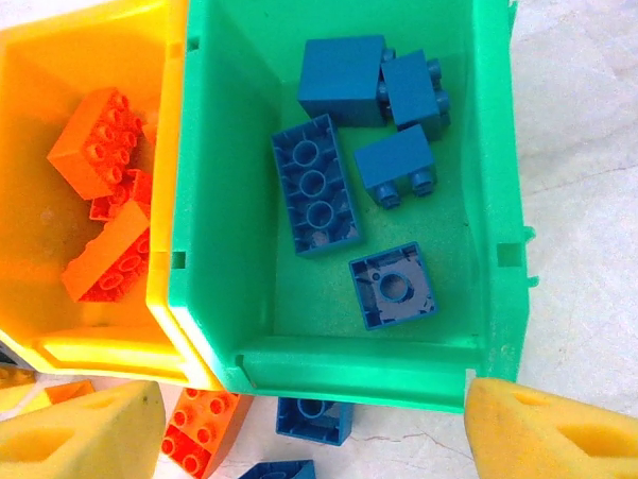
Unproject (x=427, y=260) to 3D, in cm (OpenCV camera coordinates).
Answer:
(5.2, 1.0, 20.1)

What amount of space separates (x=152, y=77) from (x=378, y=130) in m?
0.130

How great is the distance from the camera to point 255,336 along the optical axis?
198 millimetres

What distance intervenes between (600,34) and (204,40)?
0.178 m

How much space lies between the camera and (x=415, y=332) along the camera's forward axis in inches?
7.72

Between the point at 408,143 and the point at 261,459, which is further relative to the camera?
the point at 261,459

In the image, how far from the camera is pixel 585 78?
194mm

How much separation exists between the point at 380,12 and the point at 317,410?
179 mm

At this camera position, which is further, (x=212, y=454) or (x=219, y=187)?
(x=212, y=454)

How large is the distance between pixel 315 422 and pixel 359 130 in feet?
0.480

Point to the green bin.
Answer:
(344, 376)

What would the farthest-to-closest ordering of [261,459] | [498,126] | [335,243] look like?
1. [261,459]
2. [335,243]
3. [498,126]

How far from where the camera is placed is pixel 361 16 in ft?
0.607

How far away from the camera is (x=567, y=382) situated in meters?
0.178

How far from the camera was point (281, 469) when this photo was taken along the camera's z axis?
203mm

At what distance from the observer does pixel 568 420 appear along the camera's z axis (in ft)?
0.232

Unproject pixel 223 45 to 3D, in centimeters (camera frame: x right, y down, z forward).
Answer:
(-4.1, -8.4, 18.0)

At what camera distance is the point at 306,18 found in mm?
188
